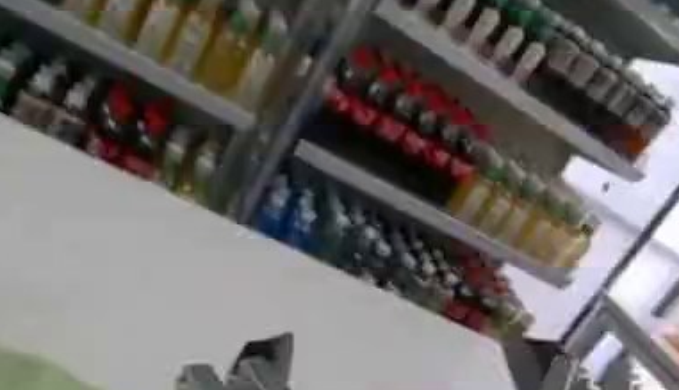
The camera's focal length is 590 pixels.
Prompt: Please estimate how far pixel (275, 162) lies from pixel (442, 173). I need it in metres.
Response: Looks like 0.45 metres.

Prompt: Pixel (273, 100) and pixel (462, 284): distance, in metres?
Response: The distance is about 0.72 metres.

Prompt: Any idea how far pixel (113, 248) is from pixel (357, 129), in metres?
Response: It's about 0.99 metres.

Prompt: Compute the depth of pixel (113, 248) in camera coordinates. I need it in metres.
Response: 0.46 metres, roughly.

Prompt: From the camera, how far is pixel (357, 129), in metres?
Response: 1.40 metres, roughly.

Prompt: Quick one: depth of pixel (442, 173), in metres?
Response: Maybe 1.47 metres.

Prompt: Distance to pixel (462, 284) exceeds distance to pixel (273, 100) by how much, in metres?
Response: About 0.30 metres.

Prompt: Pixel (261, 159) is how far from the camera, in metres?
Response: Depth: 1.25 metres.

